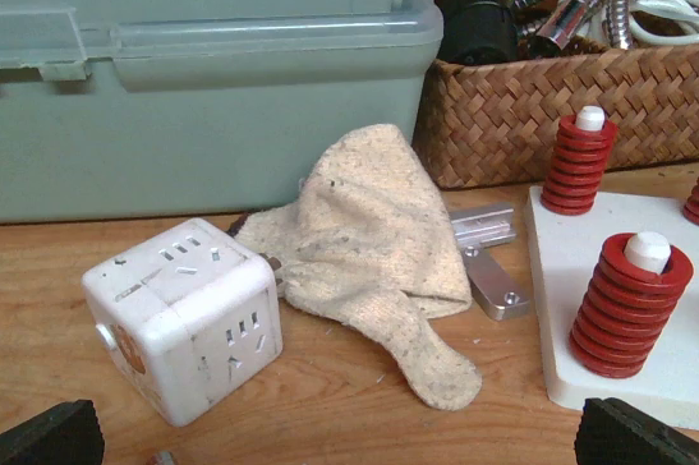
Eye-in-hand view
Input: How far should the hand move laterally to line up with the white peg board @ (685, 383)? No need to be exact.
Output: 14 centimetres right
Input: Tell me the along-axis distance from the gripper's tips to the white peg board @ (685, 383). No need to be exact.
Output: roughly 8 centimetres
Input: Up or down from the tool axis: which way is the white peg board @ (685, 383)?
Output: down
